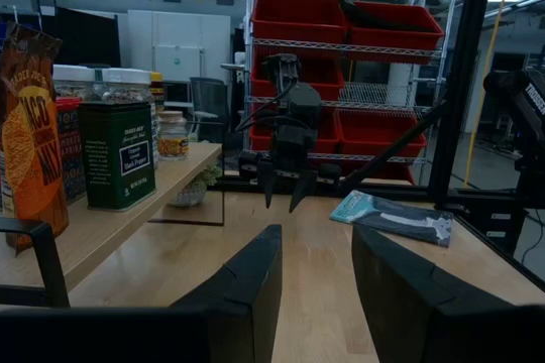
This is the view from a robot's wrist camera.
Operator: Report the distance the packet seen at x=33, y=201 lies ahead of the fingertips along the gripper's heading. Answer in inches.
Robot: 3.0
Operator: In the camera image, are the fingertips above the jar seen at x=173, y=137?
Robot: Nope
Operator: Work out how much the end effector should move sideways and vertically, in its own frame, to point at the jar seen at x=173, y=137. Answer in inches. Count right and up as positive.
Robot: (-6.2, -1.1)
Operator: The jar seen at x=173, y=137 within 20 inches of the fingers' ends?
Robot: Yep
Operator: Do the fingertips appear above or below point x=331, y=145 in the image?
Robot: Below
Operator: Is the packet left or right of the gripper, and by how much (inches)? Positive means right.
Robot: -6.3
